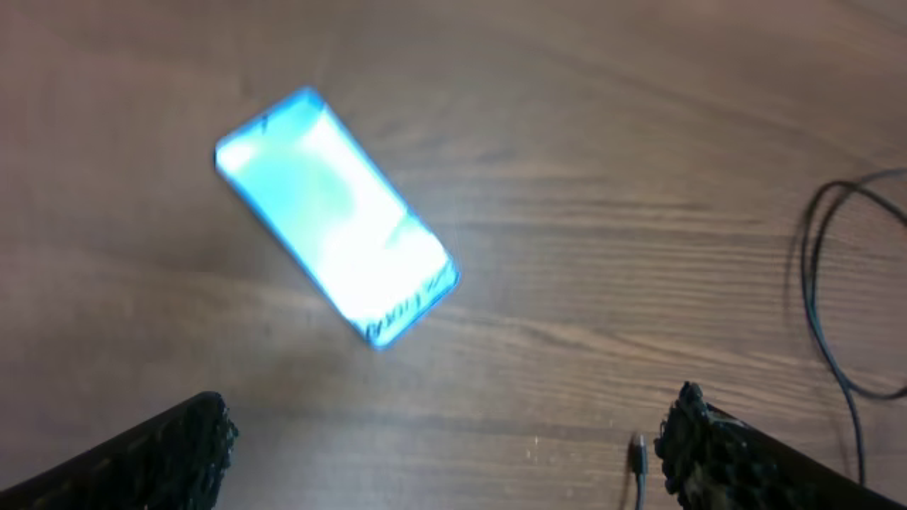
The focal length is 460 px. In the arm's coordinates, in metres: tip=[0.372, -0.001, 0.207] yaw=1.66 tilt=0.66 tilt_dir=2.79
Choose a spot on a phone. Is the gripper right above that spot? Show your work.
Phone: pixel (294, 163)
Spot straight below the gripper: (346, 348)
Error right in the image ≈ -0.038 m
Error up in the image ≈ 0.114 m
Image right, in the arm's axes = (cos(yaw), sin(yaw)) = (cos(1.66), sin(1.66)) = (-0.089, 0.996)
Image up, in the arm's axes = (-sin(yaw), cos(yaw)) = (-0.996, -0.089)
Move = error right · image right + error up · image up = -0.038 · (-0.089, 0.996) + 0.114 · (-0.996, -0.089) = (-0.110, -0.048) m
Goal = tip + move = (0.372, -0.001) + (-0.110, -0.048) = (0.262, -0.049) m
Length of the move = √((-0.110)² + (-0.048)²) = 0.120 m
Lined up (within 0.02 m)? 0.120 ≥ 0.02, so no
